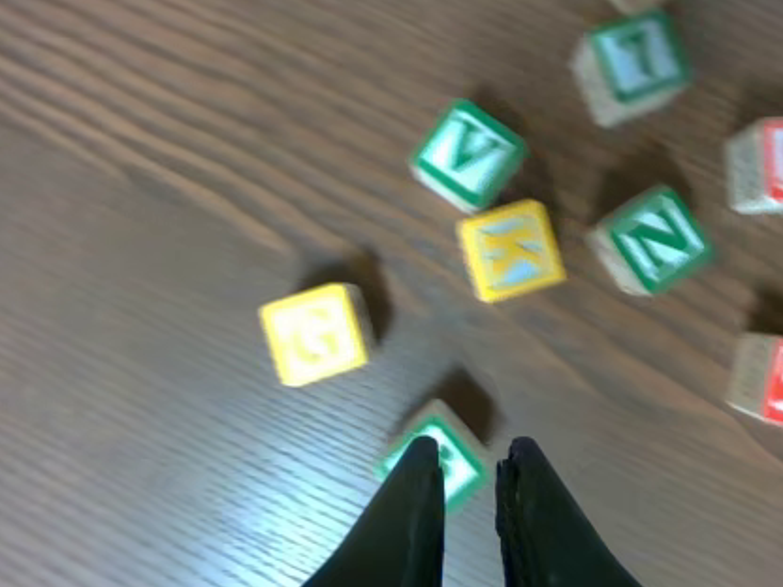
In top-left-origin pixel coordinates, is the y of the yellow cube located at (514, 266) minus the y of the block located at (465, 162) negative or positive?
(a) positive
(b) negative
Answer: a
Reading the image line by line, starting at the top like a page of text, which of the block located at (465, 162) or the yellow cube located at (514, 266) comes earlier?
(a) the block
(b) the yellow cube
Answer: a
